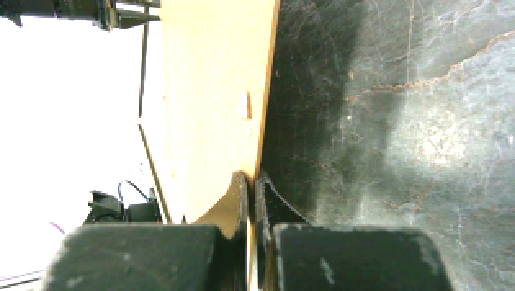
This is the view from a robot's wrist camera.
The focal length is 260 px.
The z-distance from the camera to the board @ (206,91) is 21.3 centimeters.
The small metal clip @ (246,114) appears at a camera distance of 13.3 centimeters.
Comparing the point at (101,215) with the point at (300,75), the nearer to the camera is the point at (300,75).
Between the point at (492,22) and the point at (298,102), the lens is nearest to the point at (492,22).
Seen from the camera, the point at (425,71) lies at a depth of 11.8 centimeters.
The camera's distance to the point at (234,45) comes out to 14.8 centimeters.
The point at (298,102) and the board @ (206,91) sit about 7.6 centimeters from each other.
